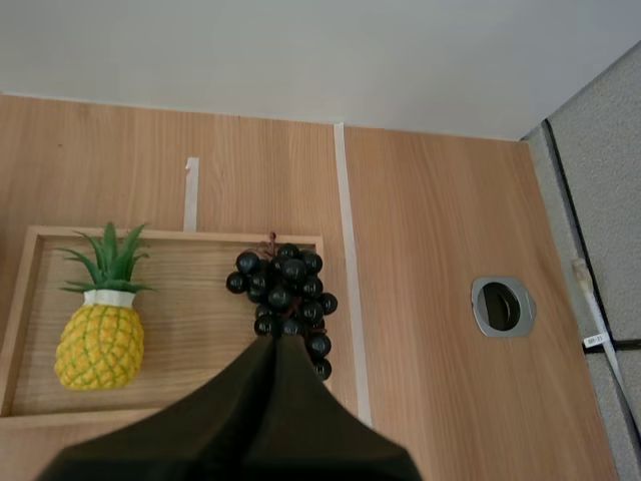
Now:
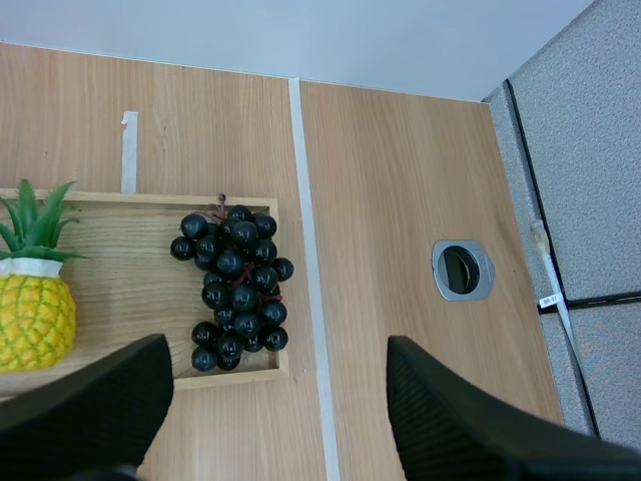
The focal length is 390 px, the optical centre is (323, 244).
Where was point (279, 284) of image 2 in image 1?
[324, 317]
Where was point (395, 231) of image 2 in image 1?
[434, 268]
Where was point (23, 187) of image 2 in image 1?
[108, 229]
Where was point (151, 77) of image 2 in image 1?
[212, 127]
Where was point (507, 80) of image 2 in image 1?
[546, 120]
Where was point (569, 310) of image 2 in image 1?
[616, 350]
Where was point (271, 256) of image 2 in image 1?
[318, 291]
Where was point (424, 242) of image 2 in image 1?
[463, 278]
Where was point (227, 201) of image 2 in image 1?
[277, 239]
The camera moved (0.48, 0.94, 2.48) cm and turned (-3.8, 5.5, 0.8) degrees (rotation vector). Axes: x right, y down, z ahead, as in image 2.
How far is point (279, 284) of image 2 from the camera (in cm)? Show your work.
Same point in image 1: (324, 317)
Lens distortion: small
With the camera's turn undone = (324, 317) rotated by (3.8, -5.5, -0.8) degrees = (287, 291)
Disparity in x = 287 - 279 = 8 px, too small to triangulate
Depth by eye ≈ 36.8 cm
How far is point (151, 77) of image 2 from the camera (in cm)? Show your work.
Same point in image 1: (212, 127)
Lens distortion: small
With the camera's turn undone = (212, 127) rotated by (3.8, -5.5, -0.8) degrees = (165, 96)
Disparity in y = 96 - 77 = 19 px
Pixels from centre = 96 - 244 = -148 px
Depth = (focal length * move down - pixels from centre * move ahead) / disparity = (390 * 0.94 - (-148) * 2.48) / 19 = (366.6 - (-367.04)) / 19 = 733.64 / 19 = 38.6 cm
